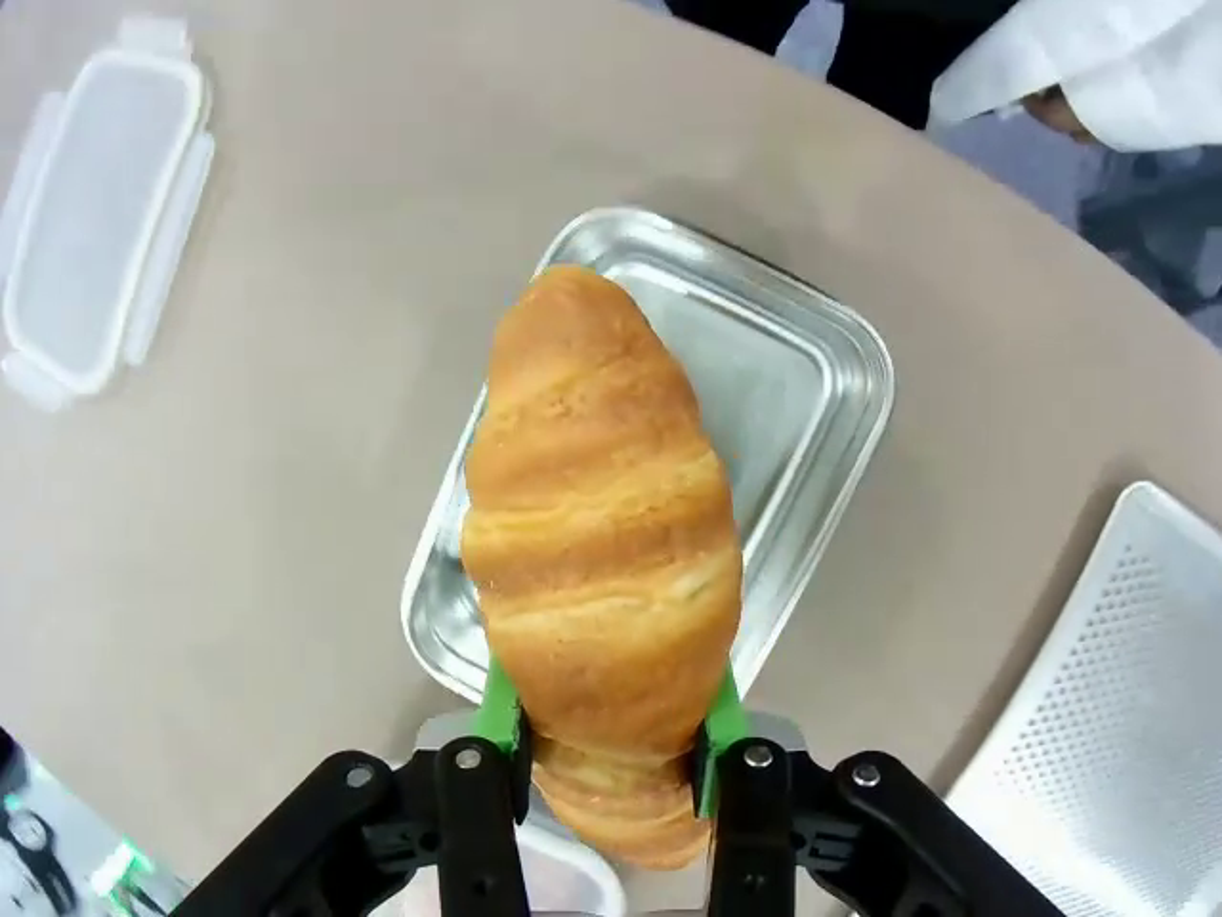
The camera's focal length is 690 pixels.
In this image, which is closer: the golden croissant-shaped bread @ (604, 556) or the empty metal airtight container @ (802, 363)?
golden croissant-shaped bread
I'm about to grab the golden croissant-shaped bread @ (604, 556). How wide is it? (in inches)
1.9
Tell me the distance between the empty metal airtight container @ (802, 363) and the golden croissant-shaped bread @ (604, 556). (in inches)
7.2
